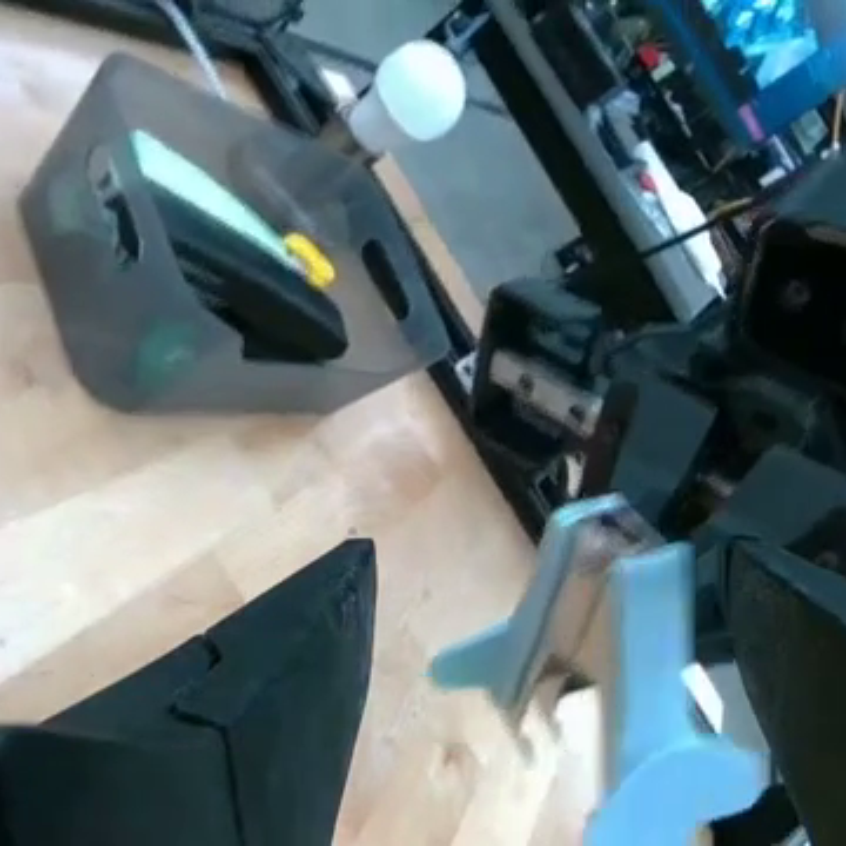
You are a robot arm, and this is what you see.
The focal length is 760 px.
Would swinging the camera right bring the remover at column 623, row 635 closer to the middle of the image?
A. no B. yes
B. yes
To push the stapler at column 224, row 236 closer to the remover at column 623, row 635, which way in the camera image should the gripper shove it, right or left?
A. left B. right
B. right
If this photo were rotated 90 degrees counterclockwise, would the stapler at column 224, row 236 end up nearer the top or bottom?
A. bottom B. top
A. bottom
